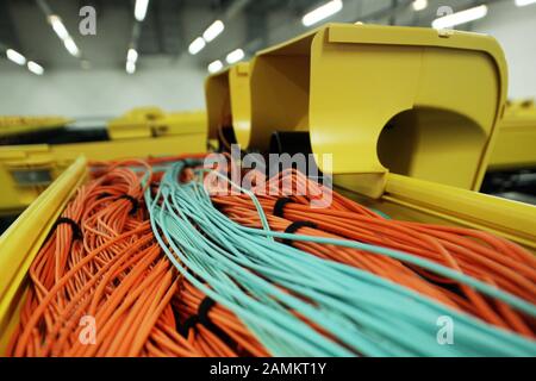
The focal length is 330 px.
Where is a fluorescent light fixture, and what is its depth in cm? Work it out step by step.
Pixel: (460, 17)
Edge pixels: (432, 25), (486, 10)
Span in pixels = √((486 − 432)² + (25 − 10)²) = 56 px
Real span ≈ 75.0 cm
Depth = focal length × real span ÷ span in pixels = 330 × 75.0 ÷ 56 = 442.0 cm
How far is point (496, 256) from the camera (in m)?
0.54
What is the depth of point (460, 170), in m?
0.99
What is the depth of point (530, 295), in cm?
50.7
